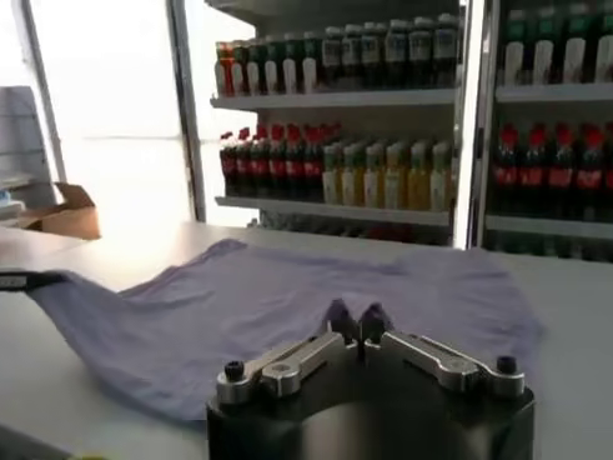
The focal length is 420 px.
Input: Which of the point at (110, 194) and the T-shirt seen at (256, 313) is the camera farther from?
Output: the point at (110, 194)
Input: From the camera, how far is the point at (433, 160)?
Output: ~123.2 cm
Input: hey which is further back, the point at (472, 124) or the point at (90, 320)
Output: the point at (472, 124)
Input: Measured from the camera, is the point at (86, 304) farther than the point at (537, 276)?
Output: nope
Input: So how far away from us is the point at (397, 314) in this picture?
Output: ~52.2 cm
